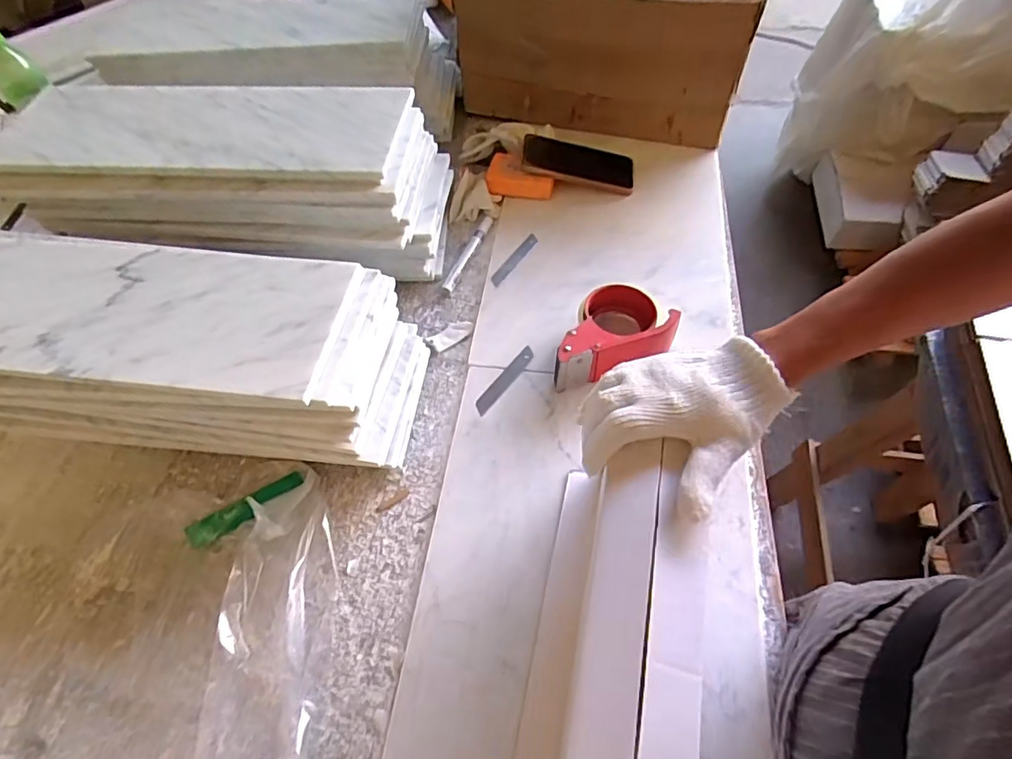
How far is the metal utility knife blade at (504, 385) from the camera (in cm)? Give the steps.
Opposite edges: (532, 350), (477, 410)
Physical span across the line of sight ≈ 9.1 cm
Apparent span = sqrt((532 - 477)^2 + (410 - 350)^2) = 81 px
Focal length ≈ 560 px
Distance = focal length * physical span / apparent span = 560 * 9.1 / 81 = 62.9 cm
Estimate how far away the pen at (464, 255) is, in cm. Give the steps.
Opposite edges: (490, 215), (444, 293)
Physical span across the line of sight ≈ 12.0 cm
Apparent span = sqrt((490 - 444)^2 + (293 - 215)^2) = 91 px
Distance = focal length * physical span / apparent span = 560 * 12.0 / 91 = 73.8 cm
